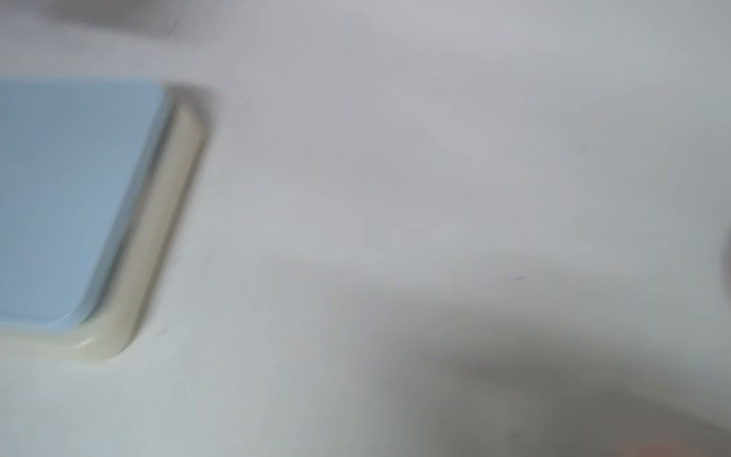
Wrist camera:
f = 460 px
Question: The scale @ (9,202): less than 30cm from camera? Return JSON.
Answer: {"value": true}

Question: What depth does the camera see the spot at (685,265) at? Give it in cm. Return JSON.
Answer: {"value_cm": 19.7}

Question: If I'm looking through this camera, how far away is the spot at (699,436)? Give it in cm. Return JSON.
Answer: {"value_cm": 16.2}

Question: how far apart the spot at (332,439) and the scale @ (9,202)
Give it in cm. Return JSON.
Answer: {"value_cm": 18.4}

